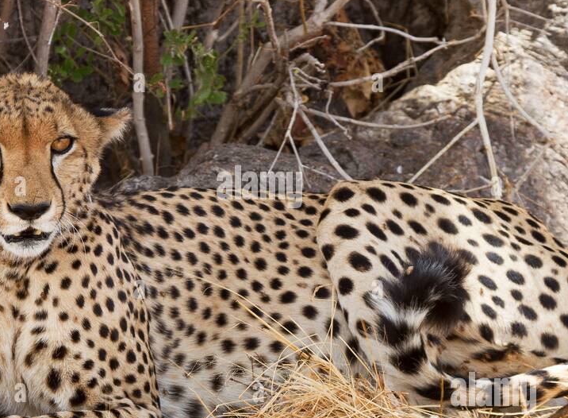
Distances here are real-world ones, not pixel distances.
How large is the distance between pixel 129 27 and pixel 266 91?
2.29 ft

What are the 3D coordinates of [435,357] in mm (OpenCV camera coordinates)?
(526, 512, 4064)

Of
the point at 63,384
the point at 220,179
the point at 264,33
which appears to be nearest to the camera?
the point at 63,384

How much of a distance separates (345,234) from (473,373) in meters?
0.67

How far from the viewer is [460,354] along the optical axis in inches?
161

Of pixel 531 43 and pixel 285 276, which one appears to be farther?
pixel 531 43

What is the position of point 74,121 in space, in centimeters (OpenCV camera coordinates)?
(-66, -27, 367)

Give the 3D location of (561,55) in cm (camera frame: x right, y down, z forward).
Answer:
(126, -70, 538)

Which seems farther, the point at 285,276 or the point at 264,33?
the point at 264,33

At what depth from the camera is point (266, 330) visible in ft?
13.7

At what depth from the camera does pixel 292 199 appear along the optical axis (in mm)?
4522

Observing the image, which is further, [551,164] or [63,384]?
[551,164]

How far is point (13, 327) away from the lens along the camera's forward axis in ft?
11.9

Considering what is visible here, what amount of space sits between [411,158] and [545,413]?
5.48 ft

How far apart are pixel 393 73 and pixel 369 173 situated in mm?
460

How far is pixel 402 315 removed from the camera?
3.90m

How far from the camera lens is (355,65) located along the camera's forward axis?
19.1ft

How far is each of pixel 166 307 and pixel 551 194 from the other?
6.36ft

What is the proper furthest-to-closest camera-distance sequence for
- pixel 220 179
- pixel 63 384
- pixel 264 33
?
pixel 264 33 > pixel 220 179 > pixel 63 384

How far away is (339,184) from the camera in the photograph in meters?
4.40

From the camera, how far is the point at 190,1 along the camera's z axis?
5.88m

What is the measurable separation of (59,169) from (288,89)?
1643 millimetres

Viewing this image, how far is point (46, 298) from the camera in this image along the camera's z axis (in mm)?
3634
